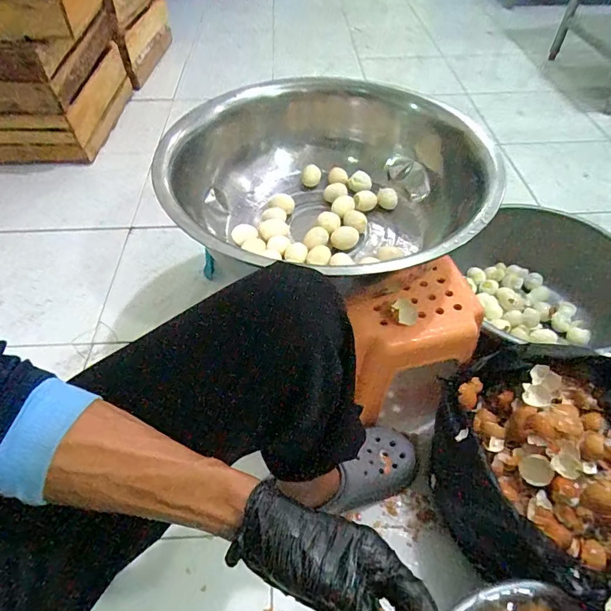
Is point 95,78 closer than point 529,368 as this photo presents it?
No

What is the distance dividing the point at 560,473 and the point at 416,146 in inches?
24.15

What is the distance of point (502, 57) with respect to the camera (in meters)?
1.585

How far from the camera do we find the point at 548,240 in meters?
0.998

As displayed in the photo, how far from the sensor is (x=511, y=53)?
1546mm

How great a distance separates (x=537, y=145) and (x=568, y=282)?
721mm

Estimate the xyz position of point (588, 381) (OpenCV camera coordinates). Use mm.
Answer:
(420, 113, 639)

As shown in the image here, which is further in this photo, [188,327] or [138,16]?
[138,16]

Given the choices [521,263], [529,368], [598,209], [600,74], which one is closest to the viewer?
[529,368]

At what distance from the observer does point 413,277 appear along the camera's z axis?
0.710 meters

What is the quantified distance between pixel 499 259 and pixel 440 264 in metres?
0.390

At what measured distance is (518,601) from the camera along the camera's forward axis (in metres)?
0.528

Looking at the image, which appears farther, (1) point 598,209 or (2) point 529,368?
(1) point 598,209

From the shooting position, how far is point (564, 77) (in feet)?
5.485

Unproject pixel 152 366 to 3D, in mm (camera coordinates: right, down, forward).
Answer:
(-153, 61, 431)

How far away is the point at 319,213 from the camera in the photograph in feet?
2.802

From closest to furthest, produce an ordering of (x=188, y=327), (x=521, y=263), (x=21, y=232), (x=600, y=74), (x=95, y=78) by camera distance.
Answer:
(x=188, y=327) → (x=521, y=263) → (x=21, y=232) → (x=95, y=78) → (x=600, y=74)

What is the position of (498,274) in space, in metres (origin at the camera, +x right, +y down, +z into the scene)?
(0.473, -0.077, 1.054)

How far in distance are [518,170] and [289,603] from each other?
1.424 metres

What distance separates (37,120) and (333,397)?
1.355 m

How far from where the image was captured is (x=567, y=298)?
100.6 cm

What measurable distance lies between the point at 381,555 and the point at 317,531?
0.052 m

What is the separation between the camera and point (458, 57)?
1.916 meters
